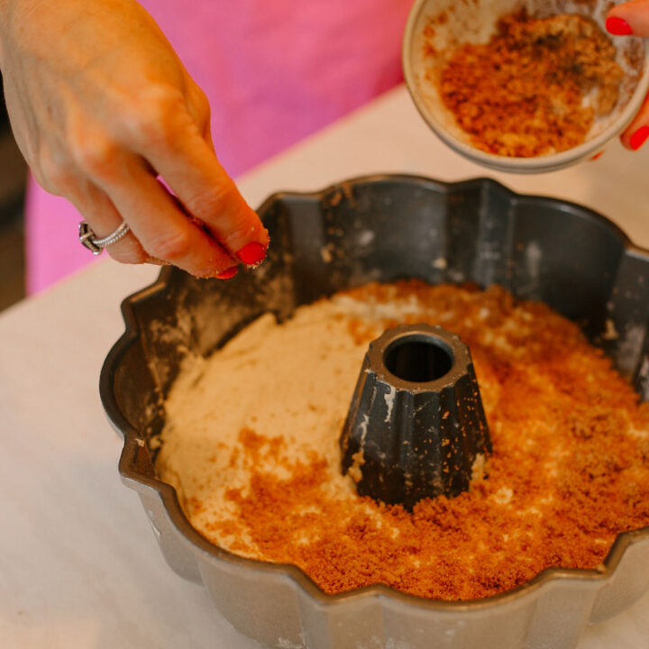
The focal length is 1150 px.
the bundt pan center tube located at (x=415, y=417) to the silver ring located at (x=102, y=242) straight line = 147mm.
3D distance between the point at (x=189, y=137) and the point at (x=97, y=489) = 197mm.
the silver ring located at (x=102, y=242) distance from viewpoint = 436mm.
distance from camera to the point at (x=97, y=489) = 525mm.
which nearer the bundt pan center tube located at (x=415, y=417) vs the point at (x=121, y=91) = The point at (x=121, y=91).
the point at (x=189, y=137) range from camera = 400mm.
